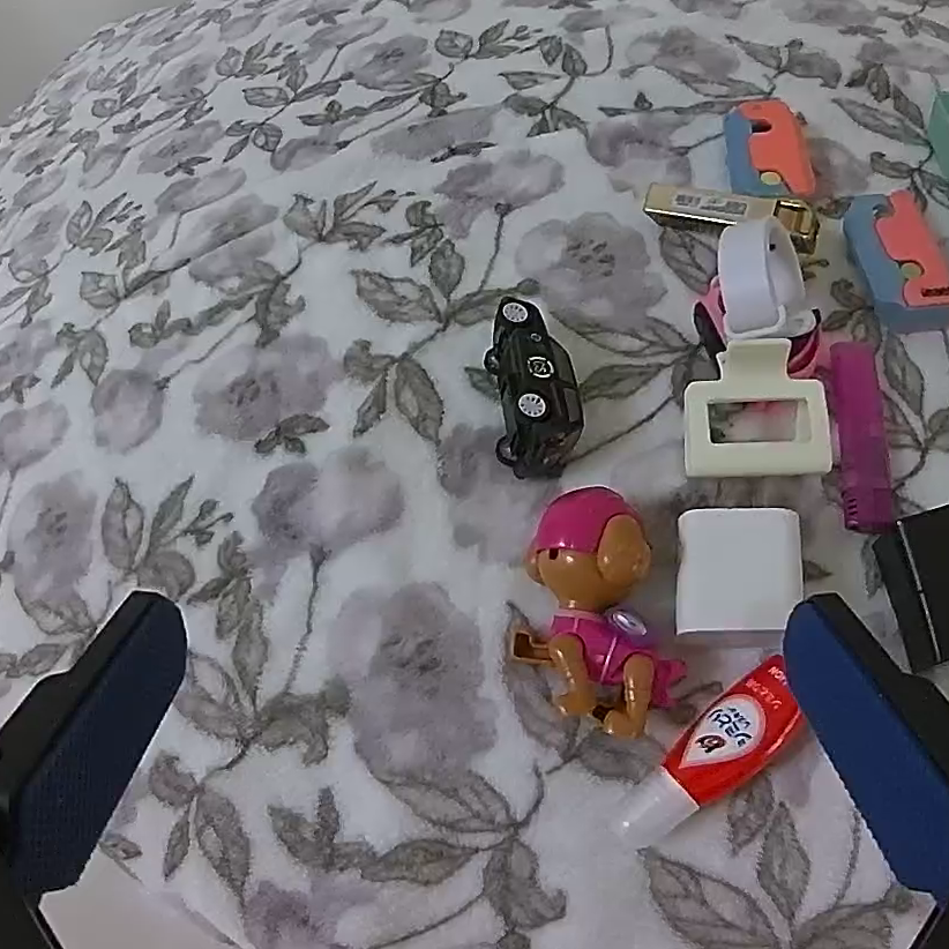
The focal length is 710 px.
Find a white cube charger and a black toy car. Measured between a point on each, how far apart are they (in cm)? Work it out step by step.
White cube charger: at (739, 570), depth: about 21.2 cm
Black toy car: at (537, 386), depth: about 26.1 cm
Gap across the image: about 8.6 cm
Depth gap = 26.1 - 21.2 = 4.9 cm
Distance = sqrt(gap across the image^2 + depth gap^2) = sqrt(8.6^2 + 4.9^2) = 9.9 cm
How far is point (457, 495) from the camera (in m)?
0.276
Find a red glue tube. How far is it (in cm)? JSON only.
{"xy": [722, 744], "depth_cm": 18.8}
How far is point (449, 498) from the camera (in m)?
0.276
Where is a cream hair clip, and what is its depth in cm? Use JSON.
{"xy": [759, 412], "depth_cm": 24.3}
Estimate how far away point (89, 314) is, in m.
0.392
